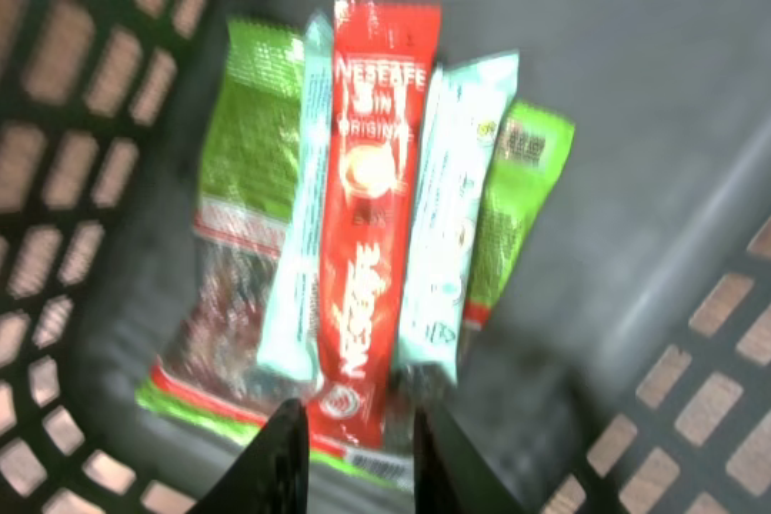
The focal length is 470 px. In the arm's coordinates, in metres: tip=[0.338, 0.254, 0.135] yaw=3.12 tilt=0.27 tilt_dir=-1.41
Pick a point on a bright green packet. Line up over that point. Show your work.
Bright green packet: pixel (536, 134)
Spot straight below the gripper: (371, 317)
Gap right in the picture ≈ 0.064 m
Gap up in the picture ≈ 0.065 m
Picture right, in the arm's axes = (cos(yaw), sin(yaw)) = (cos(3.12), sin(3.12)) = (-1.000, 0.022)
Picture up, in the arm's axes = (-sin(yaw), cos(yaw)) = (-0.022, -1.000)
Move = gap right × picture right + gap up × picture up = 0.064 × (-1.000, 0.022) + 0.065 × (-0.022, -1.000) = (-0.065, -0.064) m
New position = tip + move = (0.338, 0.254) + (-0.065, -0.064) = (0.273, 0.190) m
Distance to move = √((-0.065)² + (-0.064)²) = 0.091 m
Lined up already (within 0.02 m)? 0.091 ≥ 0.02, so no
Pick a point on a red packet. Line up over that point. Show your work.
Red packet: pixel (386, 34)
Spot straight below the gripper: (371, 317)
Gap right in the picture ≈ 0.003 m
Gap up in the picture ≈ 0.095 m
Picture right, in the arm's axes = (cos(yaw), sin(yaw)) = (cos(3.12), sin(3.12)) = (-1.000, 0.022)
Picture up, in the arm's axes = (-sin(yaw), cos(yaw)) = (-0.022, -1.000)
Move = gap right × picture right + gap up × picture up = 0.003 × (-1.000, 0.022) + 0.095 × (-0.022, -1.000) = (-0.005, -0.095) m
New position = tip + move = (0.338, 0.254) + (-0.005, -0.095) = (0.333, 0.159) m
Distance to move = √((-0.005)² + (-0.095)²) = 0.095 m
Lined up already (within 0.02 m)? 0.095 ≥ 0.02, so no
